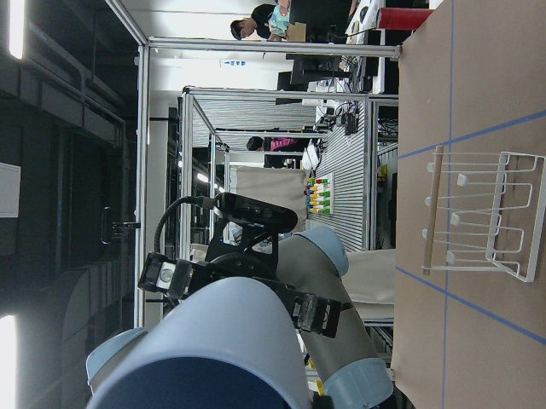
What's the distance to the spot at (531, 270) from the camera position (millimeters)? A rough figure will do. Format: JSON
=> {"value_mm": 710}
What's the distance to the spot at (508, 255) from the camera position (millimeters)? A rough figure will do. Format: JSON
=> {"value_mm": 778}
What's the distance to the spot at (145, 77) from the camera position (millimeters)? A rough figure will do. Format: JSON
=> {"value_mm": 1441}
What's the distance to the spot at (434, 169) from the camera position (millimeters)? A rough figure will do. Format: JSON
=> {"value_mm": 741}
What's the distance to the spot at (544, 14) from the camera position (millimeters)? A rough figure will do. Format: JSON
=> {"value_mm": 691}
